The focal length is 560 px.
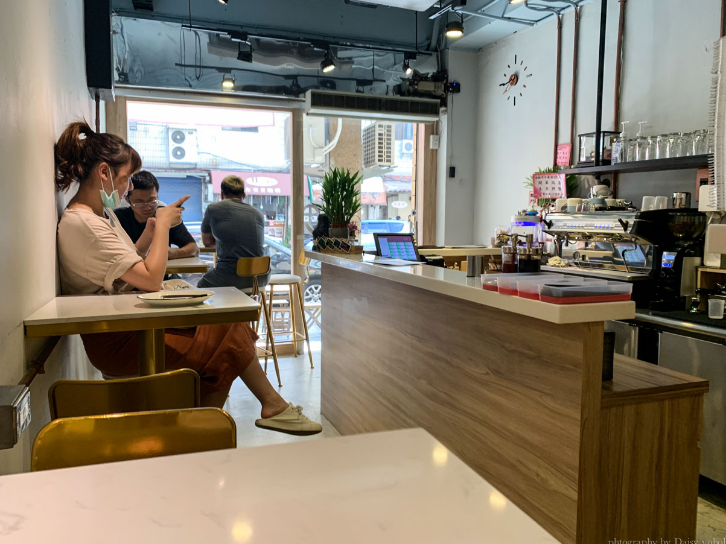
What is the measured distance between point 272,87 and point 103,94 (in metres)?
1.88

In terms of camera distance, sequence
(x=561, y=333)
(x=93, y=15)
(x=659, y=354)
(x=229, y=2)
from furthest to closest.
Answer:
(x=229, y=2) → (x=93, y=15) → (x=659, y=354) → (x=561, y=333)

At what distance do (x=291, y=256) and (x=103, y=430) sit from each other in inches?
194

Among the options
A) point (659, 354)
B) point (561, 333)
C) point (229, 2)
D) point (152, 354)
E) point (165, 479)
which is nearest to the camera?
point (165, 479)

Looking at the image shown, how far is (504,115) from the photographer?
582 centimetres

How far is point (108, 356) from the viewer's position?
2.42 m

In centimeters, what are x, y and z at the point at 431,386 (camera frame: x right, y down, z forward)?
(30, 50, 246)

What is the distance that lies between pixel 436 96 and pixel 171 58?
273 centimetres

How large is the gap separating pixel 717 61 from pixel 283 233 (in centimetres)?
483

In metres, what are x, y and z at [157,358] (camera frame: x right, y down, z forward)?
(-0.81, 0.34, 2.24)

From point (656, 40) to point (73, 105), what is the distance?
395cm

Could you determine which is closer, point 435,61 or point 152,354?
point 152,354

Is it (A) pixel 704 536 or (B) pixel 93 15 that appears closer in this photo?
(A) pixel 704 536

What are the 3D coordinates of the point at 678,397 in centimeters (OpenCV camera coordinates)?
(101, 40, 180)

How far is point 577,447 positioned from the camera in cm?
162

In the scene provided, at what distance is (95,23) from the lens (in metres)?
3.71

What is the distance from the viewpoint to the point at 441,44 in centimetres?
613

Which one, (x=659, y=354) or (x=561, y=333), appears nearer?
(x=561, y=333)

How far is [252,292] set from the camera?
4.54 m

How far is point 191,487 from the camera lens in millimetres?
806

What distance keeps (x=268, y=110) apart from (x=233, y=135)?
0.44 m

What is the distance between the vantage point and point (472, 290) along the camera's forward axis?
1.88 metres

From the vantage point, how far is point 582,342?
62.9 inches
